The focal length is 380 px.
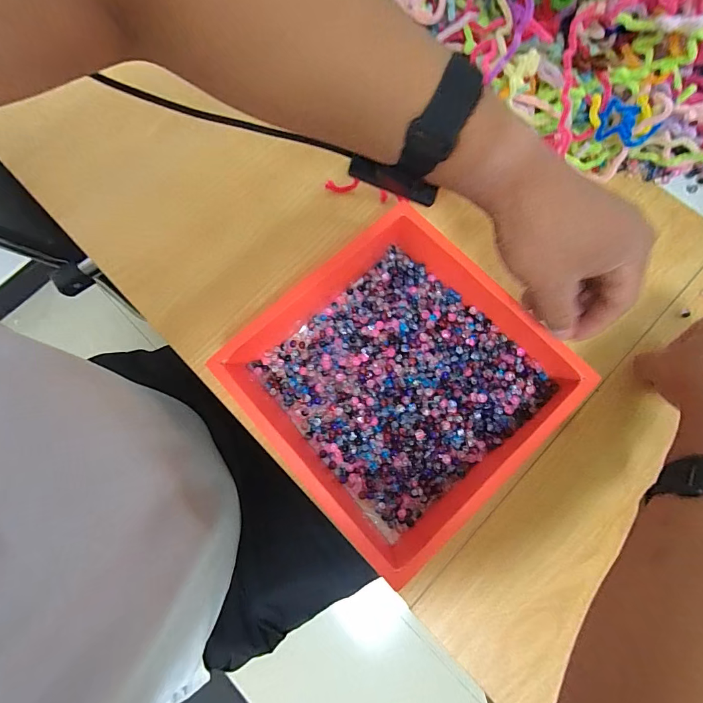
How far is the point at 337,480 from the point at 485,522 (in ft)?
0.454

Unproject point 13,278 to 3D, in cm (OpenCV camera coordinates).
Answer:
(-41.6, -9.0, 46.9)

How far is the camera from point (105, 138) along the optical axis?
1.440 ft

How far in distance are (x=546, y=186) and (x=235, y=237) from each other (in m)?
0.312

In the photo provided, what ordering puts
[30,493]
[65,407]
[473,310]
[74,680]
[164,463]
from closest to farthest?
[74,680]
[30,493]
[65,407]
[164,463]
[473,310]

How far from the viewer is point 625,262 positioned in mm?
235

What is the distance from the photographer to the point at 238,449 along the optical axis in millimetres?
454

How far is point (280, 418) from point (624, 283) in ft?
0.946

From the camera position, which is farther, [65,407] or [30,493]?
[65,407]

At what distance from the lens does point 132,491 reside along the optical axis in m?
0.285

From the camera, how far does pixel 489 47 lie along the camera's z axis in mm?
400

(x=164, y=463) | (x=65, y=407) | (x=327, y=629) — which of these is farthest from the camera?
(x=327, y=629)

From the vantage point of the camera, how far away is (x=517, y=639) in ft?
1.055

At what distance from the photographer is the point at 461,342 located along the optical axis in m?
0.355

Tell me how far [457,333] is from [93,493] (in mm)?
312

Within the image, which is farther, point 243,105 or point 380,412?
point 380,412

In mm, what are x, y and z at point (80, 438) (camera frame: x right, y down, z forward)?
(-185, 59, 261)

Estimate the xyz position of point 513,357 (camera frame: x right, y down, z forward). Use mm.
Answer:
(149, 5, 351)

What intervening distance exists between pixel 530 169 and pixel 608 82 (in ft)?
0.996

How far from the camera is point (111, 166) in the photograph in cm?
43.7

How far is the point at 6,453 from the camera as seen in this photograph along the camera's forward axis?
0.702ft

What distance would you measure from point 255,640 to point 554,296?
453 millimetres

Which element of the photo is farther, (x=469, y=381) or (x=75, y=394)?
(x=469, y=381)
